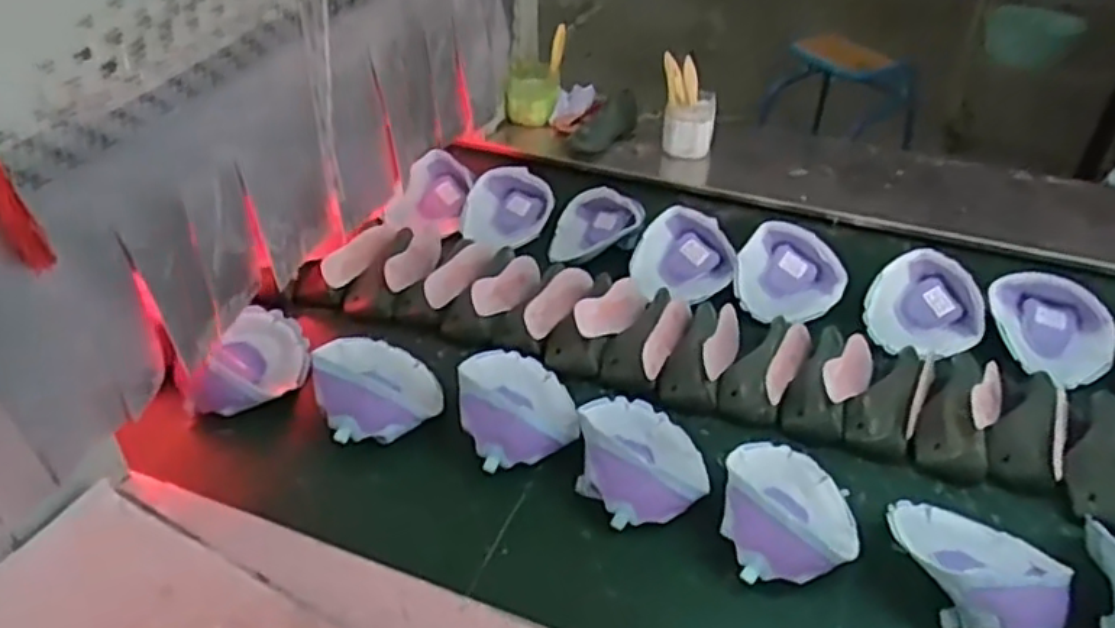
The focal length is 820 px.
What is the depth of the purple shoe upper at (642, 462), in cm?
83.0
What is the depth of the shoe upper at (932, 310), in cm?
103.5
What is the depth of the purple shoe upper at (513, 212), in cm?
120.2
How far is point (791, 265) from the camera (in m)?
1.038
